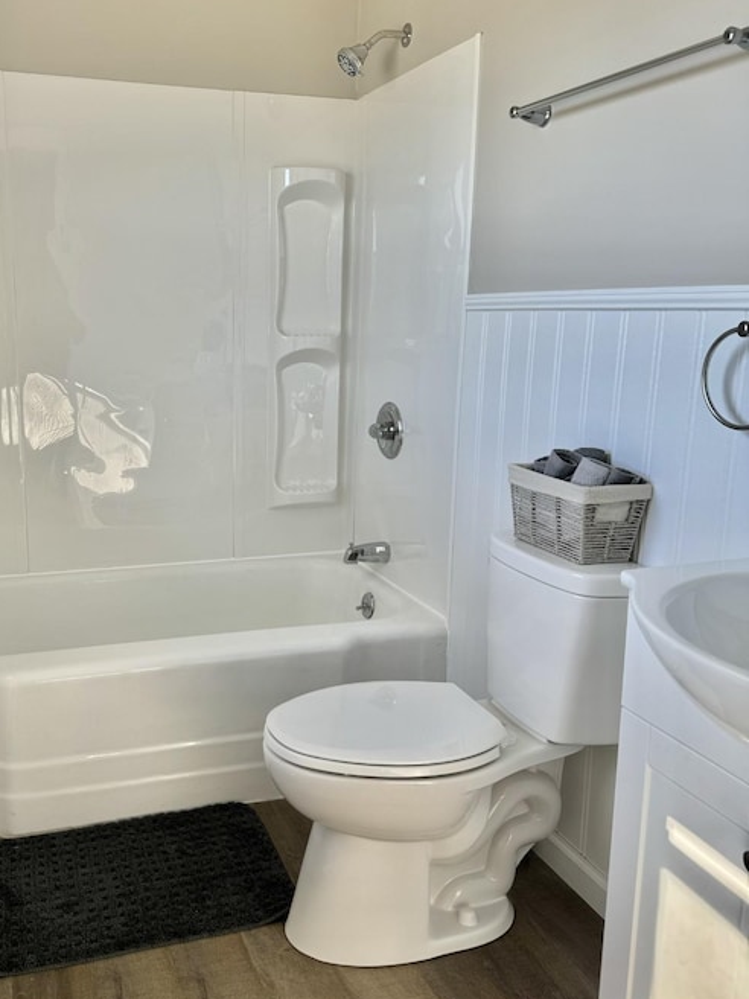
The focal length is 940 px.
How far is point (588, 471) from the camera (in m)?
1.785
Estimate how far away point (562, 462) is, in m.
1.896
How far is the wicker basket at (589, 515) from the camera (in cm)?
177.7
